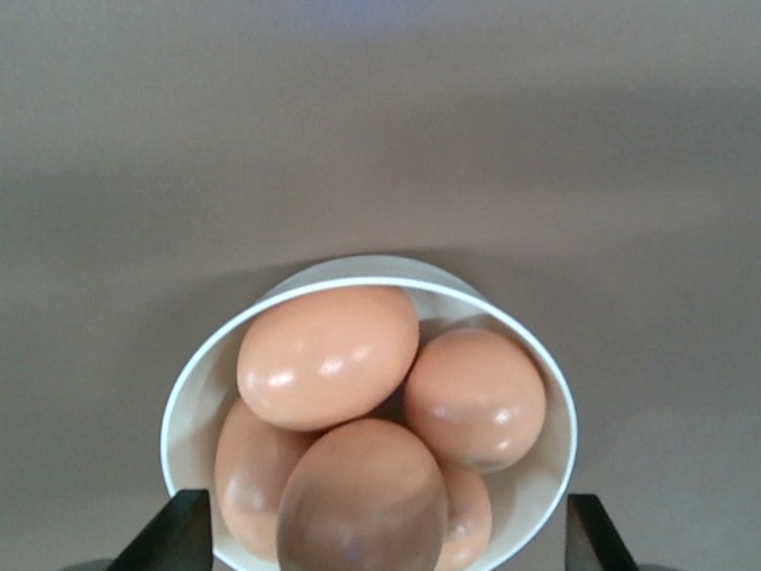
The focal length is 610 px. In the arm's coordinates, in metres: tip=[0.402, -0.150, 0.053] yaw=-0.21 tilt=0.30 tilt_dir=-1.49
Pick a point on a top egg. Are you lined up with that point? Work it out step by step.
Top egg: at (361, 521)
Spot straight below the gripper: (394, 506)
Gap right in the picture ≈ -0.008 m
Gap up in the picture ≈ 0.014 m (measured parallel to the ground, though from here the point appears below the landing spot)
Picture right, in the arm's axes = (cos(yaw), sin(yaw)) = (cos(-0.21), sin(-0.21)) = (0.978, -0.208)
Picture up, in the arm's axes = (-sin(yaw), cos(yaw)) = (0.208, 0.978)
Move = gap right × picture right + gap up × picture up = -0.008 × (0.978, -0.208) + 0.014 × (0.208, 0.978) = (-0.005, 0.015) m
New position = tip + move = (0.402, -0.150) + (-0.005, 0.015) = (0.397, -0.135) m
Distance to move = √((-0.005)² + 0.015²) = 0.016 m
Lined up (within 0.02 m)? 0.016 < 0.02, so yes
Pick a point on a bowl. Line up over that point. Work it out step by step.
Bowl: at (548, 378)
Spot straight below the gripper: (394, 506)
Gap right in the picture ≈ 0.045 m
Gap up in the picture ≈ 0.027 m
Picture right, in the arm's axes = (cos(yaw), sin(yaw)) = (cos(-0.21), sin(-0.21)) = (0.978, -0.208)
Picture up, in the arm's axes = (-sin(yaw), cos(yaw)) = (0.208, 0.978)
Move = gap right × picture right + gap up × picture up = 0.045 × (0.978, -0.208) + 0.027 × (0.208, 0.978) = (0.050, 0.017) m
New position = tip + move = (0.402, -0.150) + (0.050, 0.017) = (0.452, -0.133) m
Distance to move = √(0.050² + 0.017²) = 0.053 m
Lined up before the move (within 0.02 m)? 0.053 ≥ 0.02, so no
